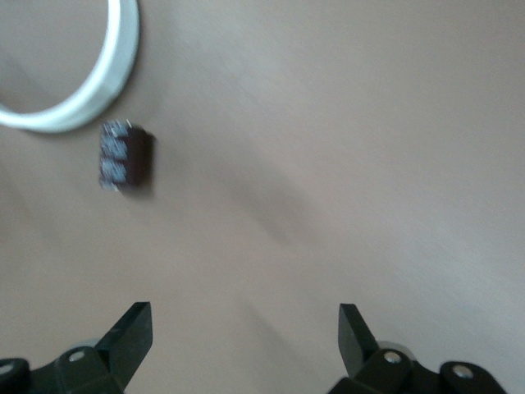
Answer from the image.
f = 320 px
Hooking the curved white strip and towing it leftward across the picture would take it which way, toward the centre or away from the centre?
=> Away from the centre.
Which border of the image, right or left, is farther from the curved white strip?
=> Right.
